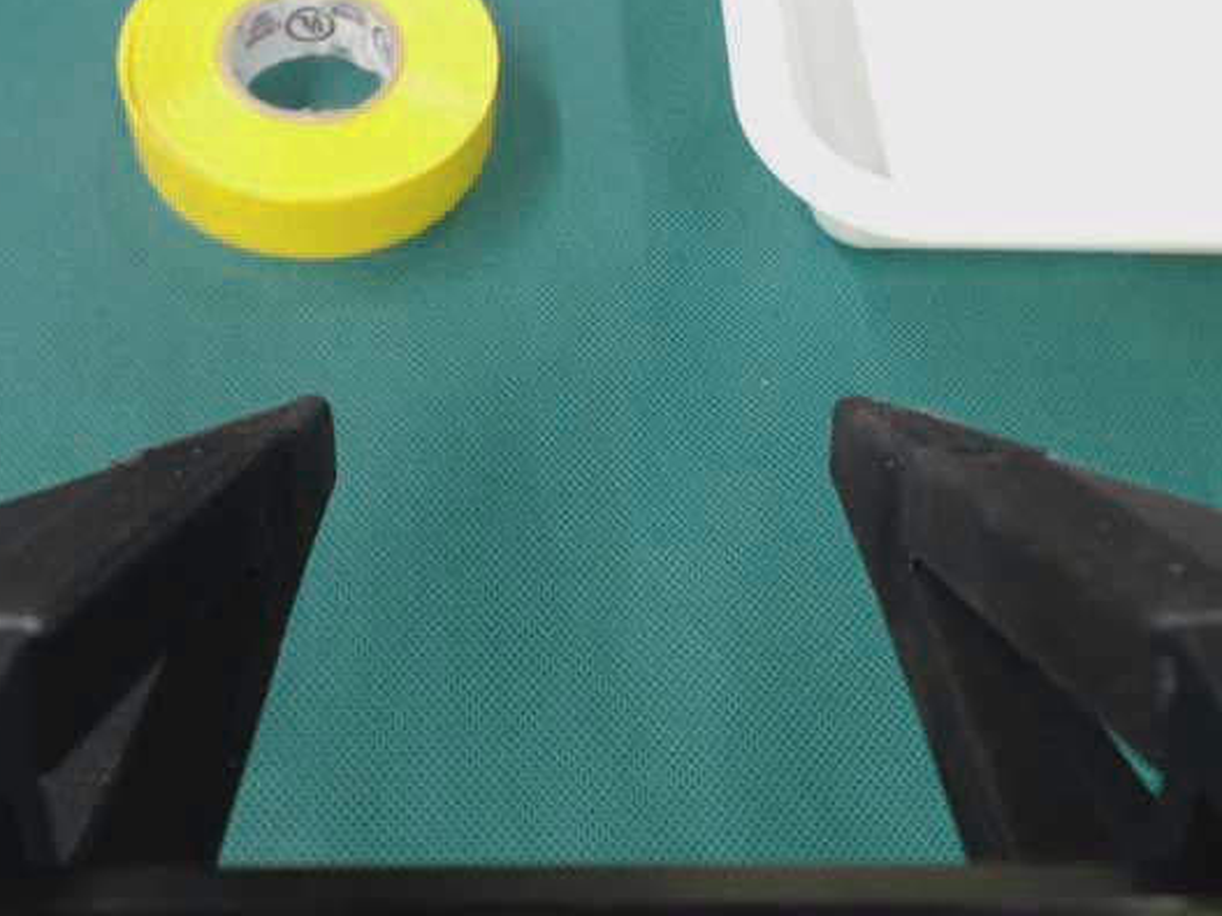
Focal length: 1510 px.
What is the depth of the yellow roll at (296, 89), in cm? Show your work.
Real span ≈ 7.1 cm
Edges: (121, 89), (497, 89)
Apparent span = 497 - 121 = 376 px
Depth = focal length * real span / apparent span = 1510 * 7.1 / 376 = 28.5 cm
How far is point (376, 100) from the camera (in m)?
0.290
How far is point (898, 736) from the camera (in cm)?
25.2
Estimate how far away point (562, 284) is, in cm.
29.4
